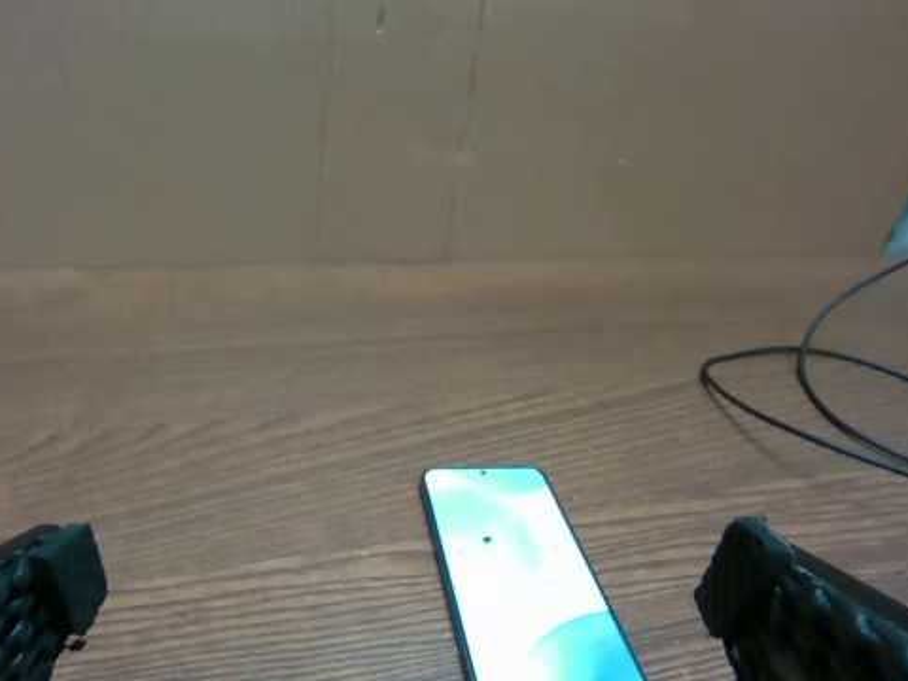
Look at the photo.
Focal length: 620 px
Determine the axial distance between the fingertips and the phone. Along the tool axis, the phone sits beyond the tool tip by 12.3 centimetres.
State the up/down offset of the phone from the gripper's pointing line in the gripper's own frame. The gripper's vertical error to the phone, expressed in its own frame, is 16.3 centimetres down.
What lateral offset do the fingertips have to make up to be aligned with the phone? The lateral shift required before the jaws line up with the phone is 7.1 centimetres right.
